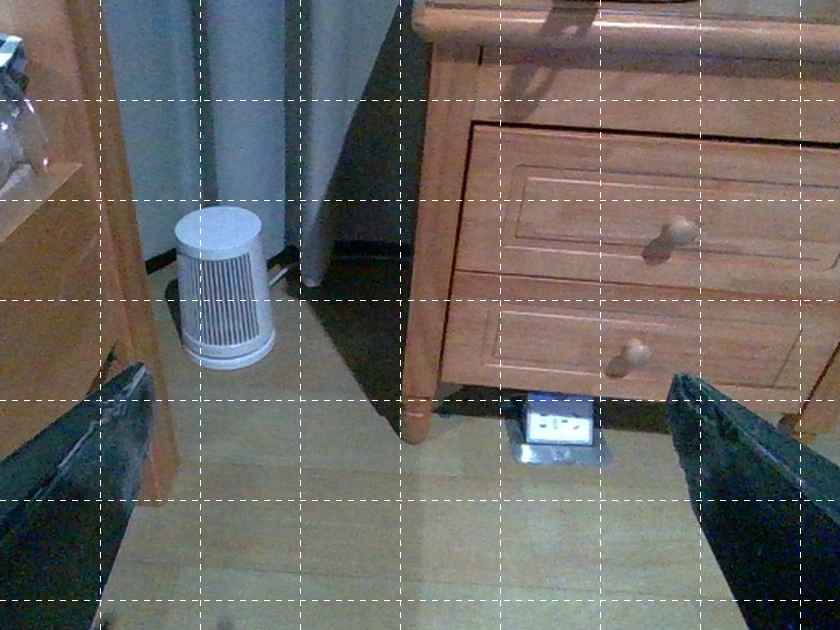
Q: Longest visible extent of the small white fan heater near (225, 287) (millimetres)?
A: 221 millimetres.
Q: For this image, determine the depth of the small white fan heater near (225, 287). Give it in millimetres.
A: 830 millimetres.
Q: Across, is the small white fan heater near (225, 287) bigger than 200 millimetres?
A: No.
